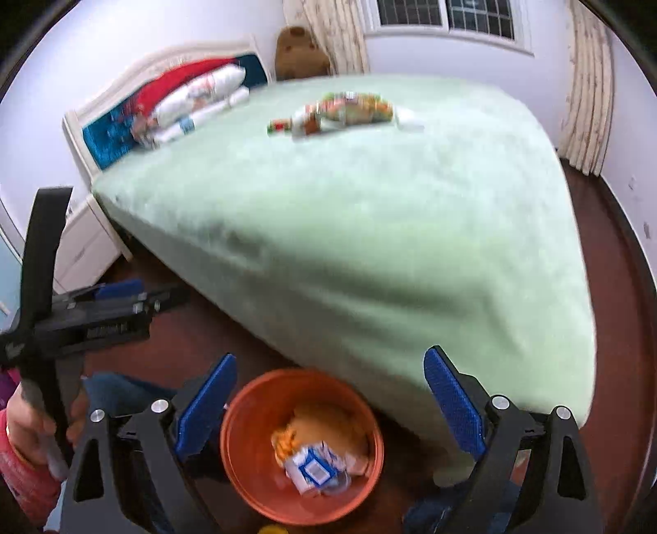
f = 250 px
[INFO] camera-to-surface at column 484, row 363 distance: 140mm
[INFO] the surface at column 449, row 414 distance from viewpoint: 81mm
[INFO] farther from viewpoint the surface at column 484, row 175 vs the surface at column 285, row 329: the surface at column 285, row 329
